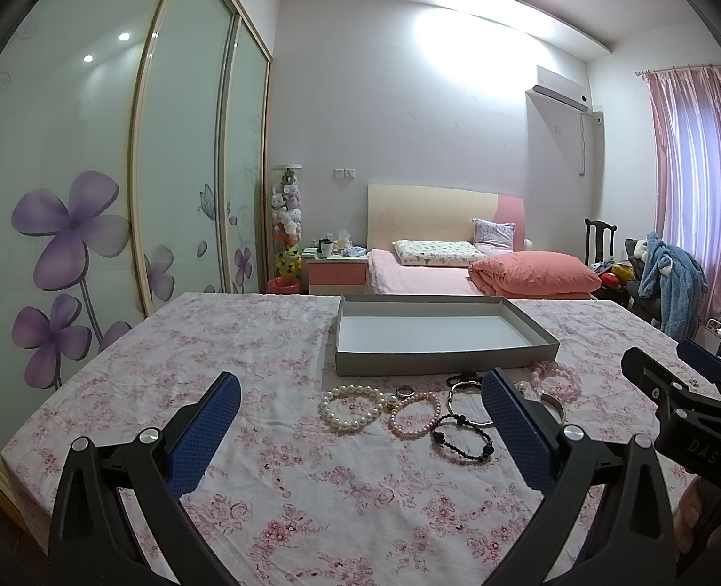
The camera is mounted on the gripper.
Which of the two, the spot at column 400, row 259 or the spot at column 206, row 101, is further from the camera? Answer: the spot at column 400, row 259
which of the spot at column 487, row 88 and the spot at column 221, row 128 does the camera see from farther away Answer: the spot at column 487, row 88
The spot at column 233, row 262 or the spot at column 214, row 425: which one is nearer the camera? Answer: the spot at column 214, row 425
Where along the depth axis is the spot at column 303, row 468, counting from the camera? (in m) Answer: 0.2m
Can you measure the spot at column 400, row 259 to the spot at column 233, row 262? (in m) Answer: 1.2m
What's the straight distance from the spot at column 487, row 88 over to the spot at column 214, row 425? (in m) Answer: 3.0m
